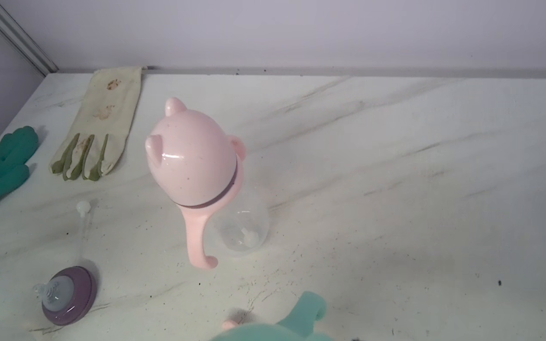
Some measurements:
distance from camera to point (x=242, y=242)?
346 millimeters.
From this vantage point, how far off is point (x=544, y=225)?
302 millimeters.
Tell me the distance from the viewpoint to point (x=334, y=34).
457 millimeters.
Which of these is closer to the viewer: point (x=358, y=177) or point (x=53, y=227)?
Point (x=358, y=177).
